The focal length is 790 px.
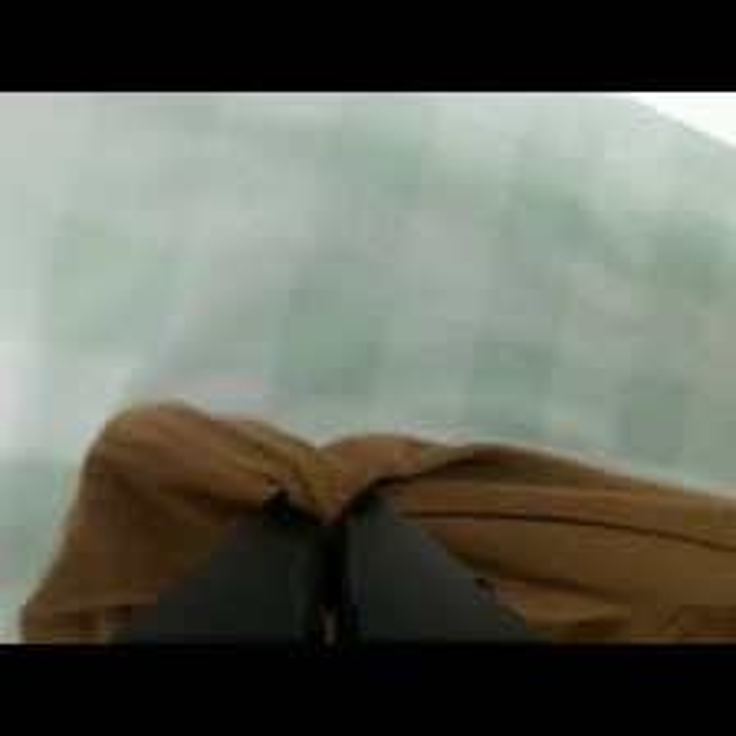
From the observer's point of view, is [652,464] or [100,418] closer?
[100,418]

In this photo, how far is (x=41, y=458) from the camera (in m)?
0.244

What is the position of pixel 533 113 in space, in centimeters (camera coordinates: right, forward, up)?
(7.6, 31.3, 10.6)

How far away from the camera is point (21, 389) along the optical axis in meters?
0.241

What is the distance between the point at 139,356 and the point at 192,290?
28 mm

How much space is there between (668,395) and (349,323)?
0.156 metres

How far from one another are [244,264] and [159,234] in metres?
0.030

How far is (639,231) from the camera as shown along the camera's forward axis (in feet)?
1.097

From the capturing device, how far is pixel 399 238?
0.953ft

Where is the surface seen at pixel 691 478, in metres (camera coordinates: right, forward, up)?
(0.157, 0.355, -0.044)

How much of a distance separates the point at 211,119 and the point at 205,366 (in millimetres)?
82

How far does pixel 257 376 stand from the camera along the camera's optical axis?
0.890ft

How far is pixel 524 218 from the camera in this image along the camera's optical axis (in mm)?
312

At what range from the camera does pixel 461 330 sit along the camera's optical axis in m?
0.302

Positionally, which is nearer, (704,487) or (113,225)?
(113,225)

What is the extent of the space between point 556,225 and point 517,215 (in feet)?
0.063

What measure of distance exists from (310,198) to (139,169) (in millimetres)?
59

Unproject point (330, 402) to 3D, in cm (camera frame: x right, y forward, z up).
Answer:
(-0.5, 28.5, -0.8)

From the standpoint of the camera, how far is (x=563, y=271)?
32.0 cm

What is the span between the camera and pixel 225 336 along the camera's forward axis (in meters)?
0.266
